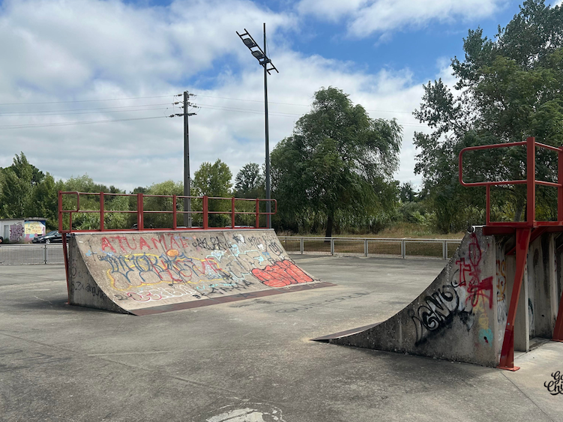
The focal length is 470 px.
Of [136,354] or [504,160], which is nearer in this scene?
[136,354]

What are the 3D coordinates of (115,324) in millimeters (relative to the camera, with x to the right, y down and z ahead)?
(-3064, 2091, 8801)

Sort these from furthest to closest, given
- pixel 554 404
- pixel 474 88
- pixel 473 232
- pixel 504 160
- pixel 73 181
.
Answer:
pixel 73 181, pixel 474 88, pixel 504 160, pixel 473 232, pixel 554 404

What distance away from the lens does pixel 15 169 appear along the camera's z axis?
2444 inches

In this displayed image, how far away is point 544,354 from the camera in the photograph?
6.07 meters

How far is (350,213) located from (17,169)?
4859 centimetres

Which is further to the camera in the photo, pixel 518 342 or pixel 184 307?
pixel 184 307

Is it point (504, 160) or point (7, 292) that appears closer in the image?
point (7, 292)

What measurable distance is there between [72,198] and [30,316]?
2288 inches

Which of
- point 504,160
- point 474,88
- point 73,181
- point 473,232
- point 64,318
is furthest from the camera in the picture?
point 73,181

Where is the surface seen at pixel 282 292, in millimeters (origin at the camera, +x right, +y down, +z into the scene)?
(47, 2139, 12276)

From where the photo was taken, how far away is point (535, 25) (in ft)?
84.5

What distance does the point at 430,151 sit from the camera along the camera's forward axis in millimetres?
25950

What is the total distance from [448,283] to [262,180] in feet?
112

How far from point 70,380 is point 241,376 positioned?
1990 mm

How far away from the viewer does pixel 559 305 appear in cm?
681

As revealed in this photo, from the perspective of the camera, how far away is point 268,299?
1124 cm

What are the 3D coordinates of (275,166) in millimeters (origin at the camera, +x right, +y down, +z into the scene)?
(-411, -3241, 33865)

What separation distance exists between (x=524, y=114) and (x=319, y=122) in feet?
49.6

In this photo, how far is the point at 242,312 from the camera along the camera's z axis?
966cm

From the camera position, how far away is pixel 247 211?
4701cm

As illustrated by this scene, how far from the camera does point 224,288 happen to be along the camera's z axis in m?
11.9

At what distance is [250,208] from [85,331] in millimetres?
39561
